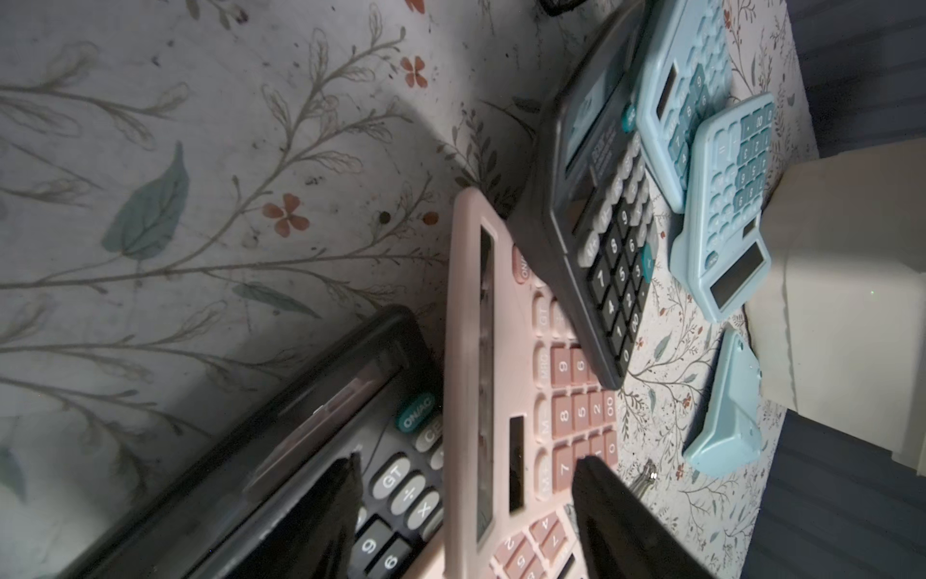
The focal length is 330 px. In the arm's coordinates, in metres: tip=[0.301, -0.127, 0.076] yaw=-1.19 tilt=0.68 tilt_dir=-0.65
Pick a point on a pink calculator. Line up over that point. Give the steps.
Pink calculator: pixel (501, 390)
Spot straight below the gripper: (461, 472)
Offset right in the image ≈ 0.026 m
Offset up in the image ≈ 0.012 m
Image right, in the arm's axes = (cos(yaw), sin(yaw)) = (cos(-1.19), sin(-1.19)) = (0.372, -0.928)
Image up, in the arm's axes = (-sin(yaw), cos(yaw)) = (0.928, 0.372)
Move = offset right × image right + offset up × image up = 0.026 × (0.372, -0.928) + 0.012 × (0.928, 0.372) = (0.021, -0.020) m
New position = tip + move = (0.301, -0.127) + (0.021, -0.020) = (0.322, -0.147) m
Length of the move = √(0.021² + (-0.020)²) = 0.029 m
Lined up before moving (within 0.02 m)? 0.029 ≥ 0.02, so no
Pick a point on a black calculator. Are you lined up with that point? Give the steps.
Black calculator: pixel (395, 501)
Spot straight below the gripper: (461, 472)
Offset right in the image ≈ -0.003 m
Offset up in the image ≈ -0.035 m
Image right, in the arm's axes = (cos(yaw), sin(yaw)) = (cos(-1.19), sin(-1.19)) = (0.372, -0.928)
Image up, in the arm's axes = (-sin(yaw), cos(yaw)) = (0.928, 0.372)
Move = offset right × image right + offset up × image up = -0.003 × (0.372, -0.928) + (-0.035) × (0.928, 0.372) = (-0.034, -0.010) m
New position = tip + move = (0.301, -0.127) + (-0.034, -0.010) = (0.267, -0.137) m
Length of the move = √((-0.034)² + (-0.010)²) = 0.035 m
Lined up (within 0.02 m)? 0.035 ≥ 0.02, so no
